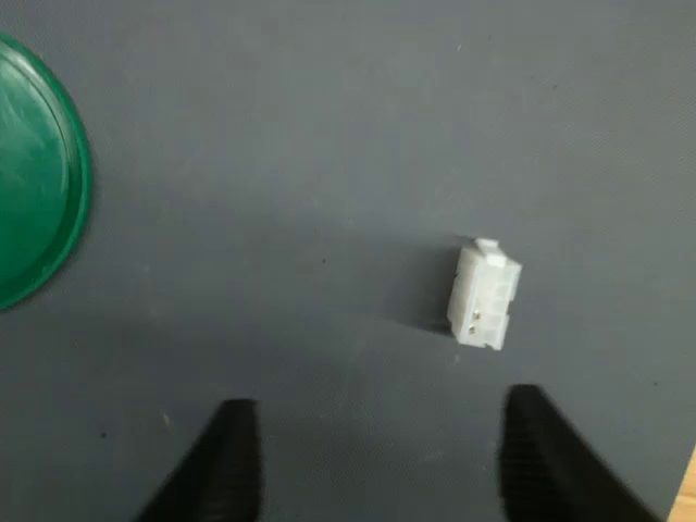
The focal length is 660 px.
Question: Of point (561, 380) and the terminal, which sits deeper in the scene? Tell me briefly.
Answer: Probably point (561, 380).

Question: distance from camera to point (346, 222)? Tell me briefly.
Answer: That's 19.8 cm.

Question: How far does the camera sit from point (83, 63)? Tell me briefly.
Answer: That's 18.6 cm.

